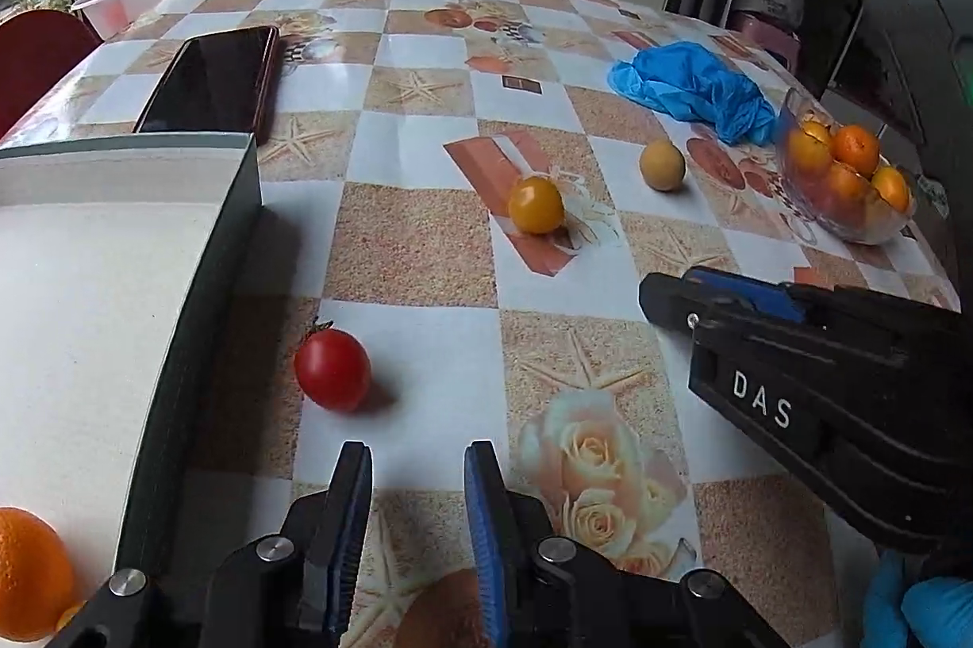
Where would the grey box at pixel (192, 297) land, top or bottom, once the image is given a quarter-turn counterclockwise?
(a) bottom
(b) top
a
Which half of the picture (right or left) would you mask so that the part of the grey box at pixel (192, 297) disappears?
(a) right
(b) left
b
